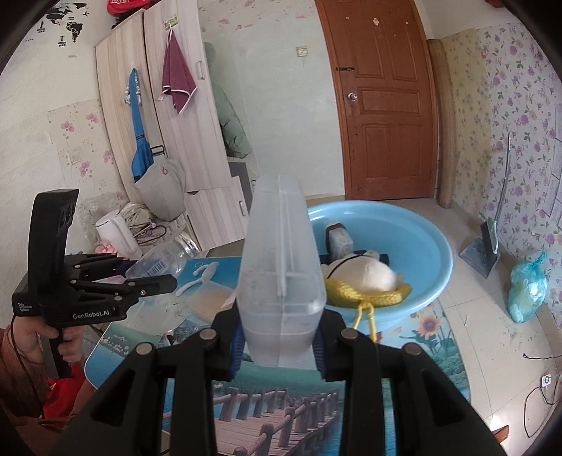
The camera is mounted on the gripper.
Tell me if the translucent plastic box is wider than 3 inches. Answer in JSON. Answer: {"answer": false}
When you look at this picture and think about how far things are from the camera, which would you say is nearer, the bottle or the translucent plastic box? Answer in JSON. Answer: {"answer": "translucent plastic box"}
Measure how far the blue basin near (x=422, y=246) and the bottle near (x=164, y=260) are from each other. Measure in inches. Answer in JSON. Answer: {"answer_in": 13.3}
